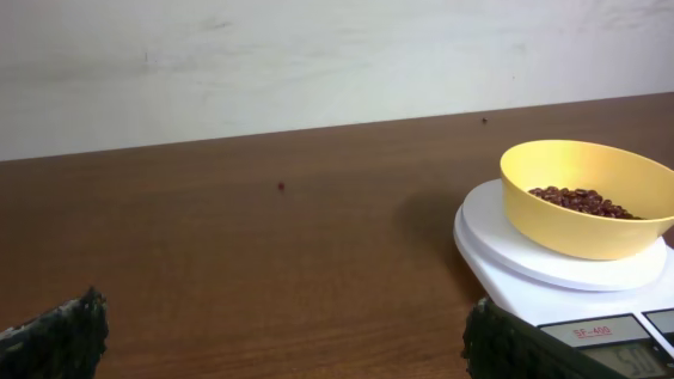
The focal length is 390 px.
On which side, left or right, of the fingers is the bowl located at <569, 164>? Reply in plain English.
right
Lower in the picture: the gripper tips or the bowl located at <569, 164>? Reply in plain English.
In the picture, the gripper tips appear lower than the bowl located at <569, 164>.
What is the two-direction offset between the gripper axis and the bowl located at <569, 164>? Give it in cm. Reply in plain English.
To center the bowl located at <569, 164> on the tool axis, the gripper moves 24.7 centimeters to the right and 6.4 centimeters down.
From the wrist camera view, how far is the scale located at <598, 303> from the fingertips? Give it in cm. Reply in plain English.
Looks like 27.7 centimeters.
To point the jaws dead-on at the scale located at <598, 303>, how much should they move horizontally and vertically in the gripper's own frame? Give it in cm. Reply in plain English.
It's 21.2 centimeters to the right and 11.9 centimeters down in the gripper's frame.
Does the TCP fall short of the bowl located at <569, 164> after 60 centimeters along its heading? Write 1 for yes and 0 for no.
0
